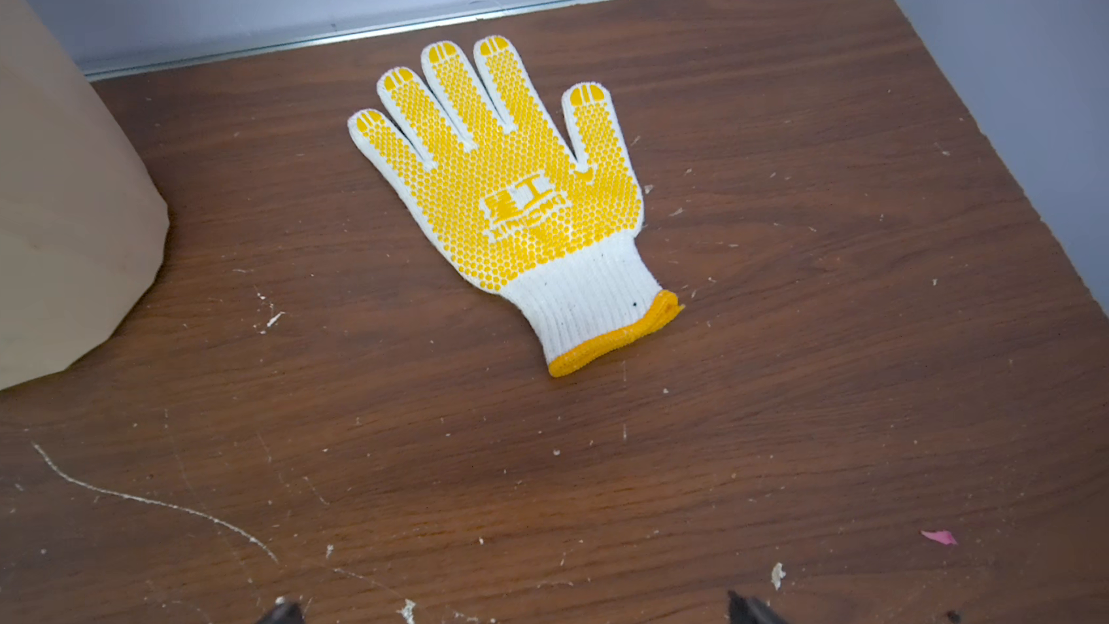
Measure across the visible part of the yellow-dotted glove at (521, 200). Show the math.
Physical size ≈ 13.3 cm
Edge pixels: (447, 258), (618, 126)
Size in pixels = √((618 - 447)² + (258 - 126)²) = 216 px
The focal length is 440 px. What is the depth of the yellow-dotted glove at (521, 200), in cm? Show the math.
Distance from the camera = focal length · physical size / size in pixels = 440 · 13.3 / 216 = 27.1 cm
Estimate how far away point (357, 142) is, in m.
0.265
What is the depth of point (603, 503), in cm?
20.7
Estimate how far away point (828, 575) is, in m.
0.197
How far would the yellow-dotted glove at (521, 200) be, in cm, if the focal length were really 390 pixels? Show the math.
Distance from the camera = focal length · physical size / size in pixels = 390 · 13.3 / 216 = 24.0 cm
